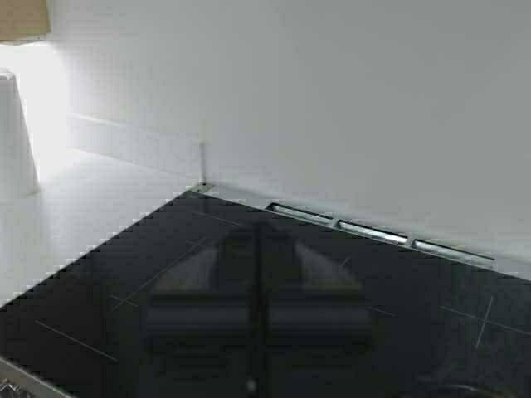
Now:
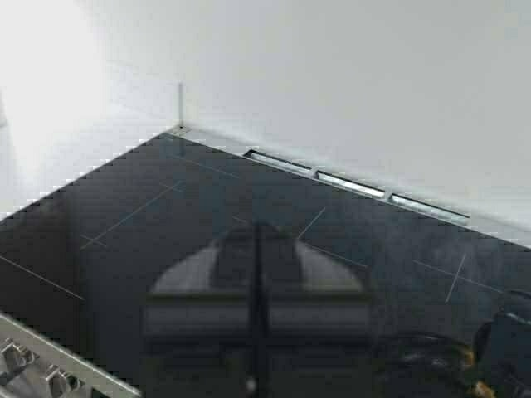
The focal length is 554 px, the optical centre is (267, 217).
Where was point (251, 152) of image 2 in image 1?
[274, 206]
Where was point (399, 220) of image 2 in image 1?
[422, 265]
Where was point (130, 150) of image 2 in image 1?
[157, 209]
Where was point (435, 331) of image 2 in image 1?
[465, 378]
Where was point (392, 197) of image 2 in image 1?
[415, 243]
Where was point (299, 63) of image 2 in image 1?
[314, 118]
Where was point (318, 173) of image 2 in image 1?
[339, 222]
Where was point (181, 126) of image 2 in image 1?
[204, 183]
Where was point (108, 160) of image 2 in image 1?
[135, 220]
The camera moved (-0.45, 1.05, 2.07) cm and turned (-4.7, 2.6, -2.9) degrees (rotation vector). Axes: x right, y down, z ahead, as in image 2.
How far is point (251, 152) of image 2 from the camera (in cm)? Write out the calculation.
In image 1: (274, 206)
Lens distortion: small
Without the rotation = (274, 206) rotated by (4.7, -2.6, 2.9) degrees = (251, 160)
Parallax in y = 160 − 152 = 8 px, too small to triangulate
Depth ≈ 102.8 cm
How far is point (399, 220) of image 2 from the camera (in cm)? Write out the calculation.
In image 1: (422, 265)
Lens distortion: small
Without the rotation = (422, 265) rotated by (4.7, -2.6, 2.9) degrees = (393, 226)
Parallax in x = 393 − 399 = -6 px, too small to triangulate
Depth ≈ 87.2 cm
